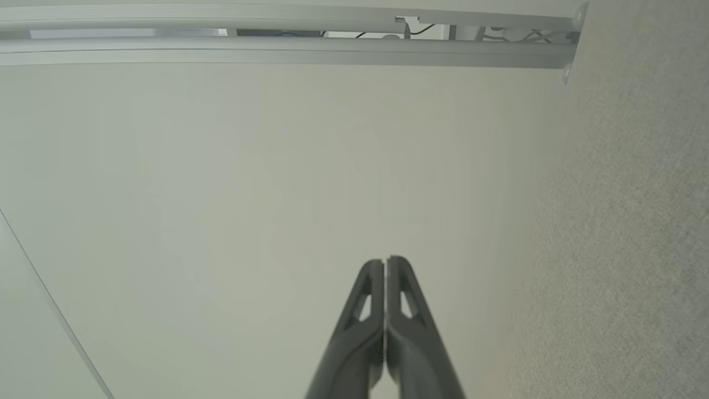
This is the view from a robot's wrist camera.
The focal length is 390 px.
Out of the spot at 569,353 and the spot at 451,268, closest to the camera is the spot at 569,353.
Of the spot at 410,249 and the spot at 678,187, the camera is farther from the spot at 410,249.
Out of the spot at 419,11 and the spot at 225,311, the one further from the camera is the spot at 225,311.
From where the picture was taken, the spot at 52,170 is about 71 cm away.
